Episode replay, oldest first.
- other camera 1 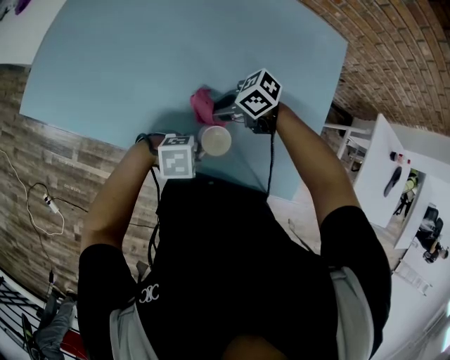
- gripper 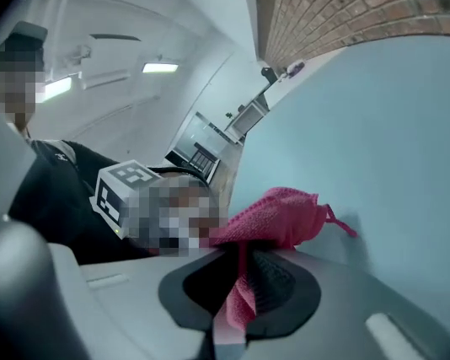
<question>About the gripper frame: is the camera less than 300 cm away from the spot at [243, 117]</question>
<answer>No.</answer>
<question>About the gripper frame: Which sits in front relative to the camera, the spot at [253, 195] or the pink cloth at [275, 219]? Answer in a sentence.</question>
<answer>Between the spot at [253, 195] and the pink cloth at [275, 219], the one that comes first in depth is the pink cloth at [275, 219].</answer>
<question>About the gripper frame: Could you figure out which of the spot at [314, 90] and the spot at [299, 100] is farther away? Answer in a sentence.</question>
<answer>Measured from the camera, the farther of the spot at [314, 90] and the spot at [299, 100] is the spot at [299, 100].</answer>
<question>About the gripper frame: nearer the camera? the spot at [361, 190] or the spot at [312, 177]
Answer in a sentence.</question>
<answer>Looking at the spot at [361, 190] and the spot at [312, 177], what sits nearer the lens is the spot at [361, 190].</answer>
